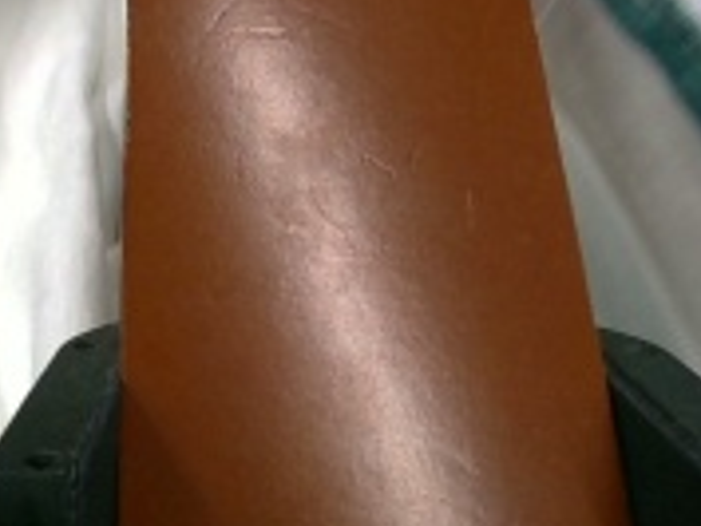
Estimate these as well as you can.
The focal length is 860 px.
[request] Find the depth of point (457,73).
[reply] That's 11.0 cm.
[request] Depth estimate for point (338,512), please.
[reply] 8.1 cm, roughly.
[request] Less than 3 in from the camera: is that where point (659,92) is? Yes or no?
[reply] no
